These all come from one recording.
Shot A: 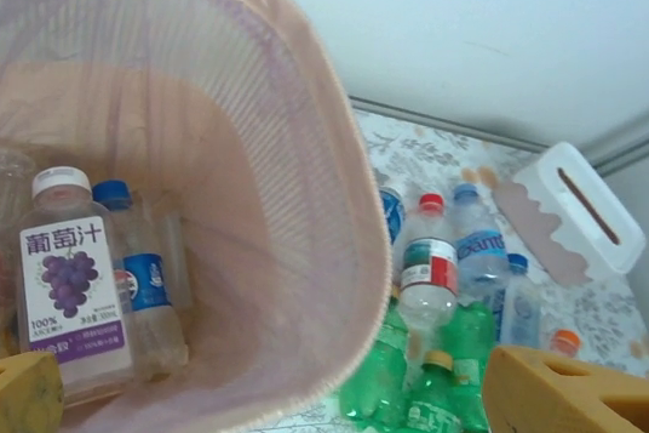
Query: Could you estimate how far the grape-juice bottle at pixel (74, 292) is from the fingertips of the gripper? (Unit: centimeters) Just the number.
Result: 23.7
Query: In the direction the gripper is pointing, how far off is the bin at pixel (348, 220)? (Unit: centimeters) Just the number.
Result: 14.7
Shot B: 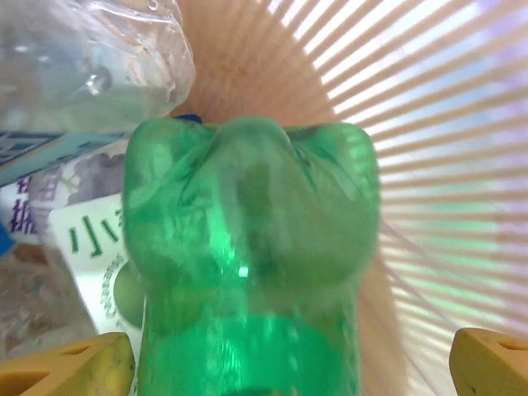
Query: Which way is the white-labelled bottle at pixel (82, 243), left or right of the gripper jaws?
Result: left
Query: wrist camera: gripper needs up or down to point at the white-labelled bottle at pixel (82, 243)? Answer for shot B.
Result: up
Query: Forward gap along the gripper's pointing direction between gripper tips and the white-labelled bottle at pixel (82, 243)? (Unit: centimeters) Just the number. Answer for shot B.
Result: 2.9
